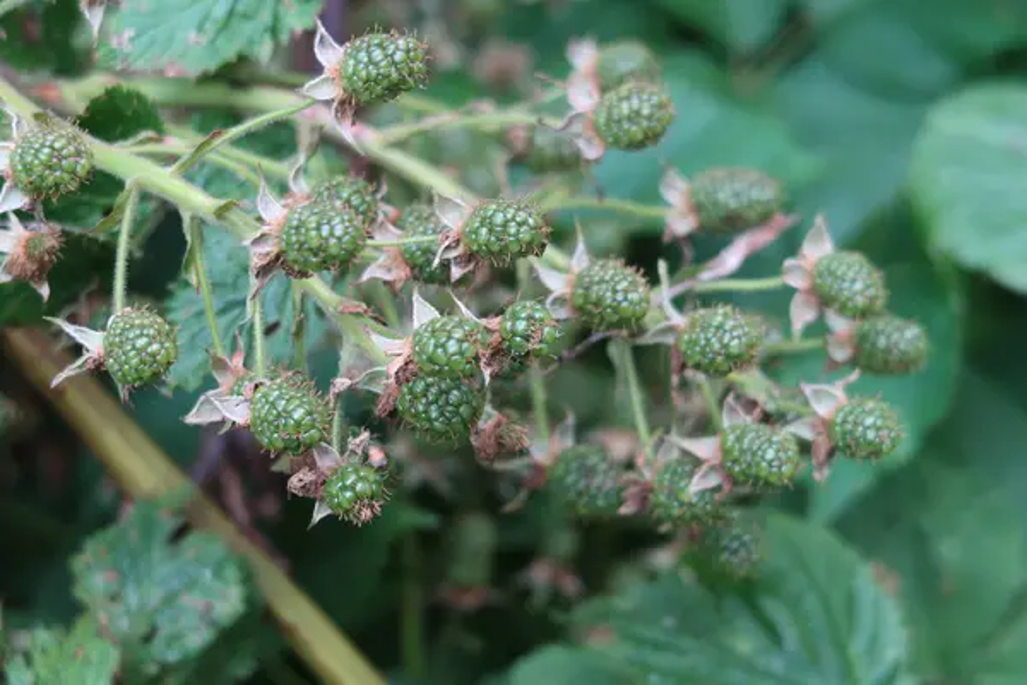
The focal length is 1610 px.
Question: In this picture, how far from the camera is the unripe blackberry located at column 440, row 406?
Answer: About 0.209 meters

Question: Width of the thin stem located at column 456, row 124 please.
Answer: About 0.002 meters

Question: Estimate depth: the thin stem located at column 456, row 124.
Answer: About 0.254 meters

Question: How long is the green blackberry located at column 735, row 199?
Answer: About 0.014 meters

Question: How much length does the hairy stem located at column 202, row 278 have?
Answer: About 0.020 meters

